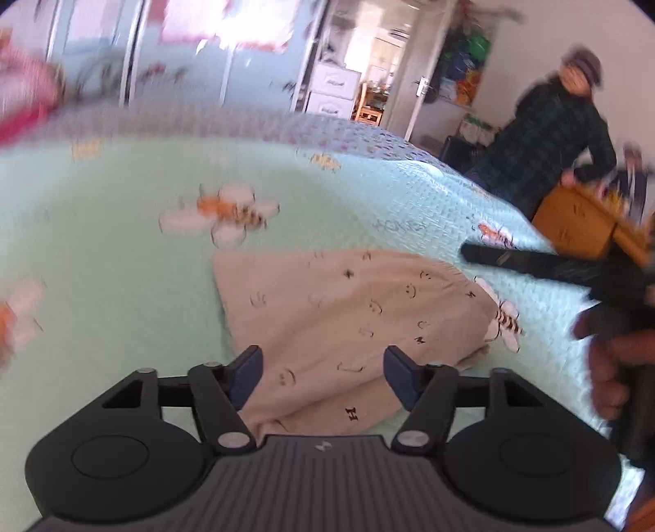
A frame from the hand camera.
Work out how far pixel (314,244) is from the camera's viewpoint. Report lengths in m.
0.377 meters
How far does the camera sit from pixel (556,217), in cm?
111.7 centimeters
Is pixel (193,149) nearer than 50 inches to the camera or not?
yes
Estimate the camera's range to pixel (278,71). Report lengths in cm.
178.8 centimeters
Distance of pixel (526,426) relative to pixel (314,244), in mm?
337 millimeters
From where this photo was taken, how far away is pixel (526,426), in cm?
5.5 centimeters
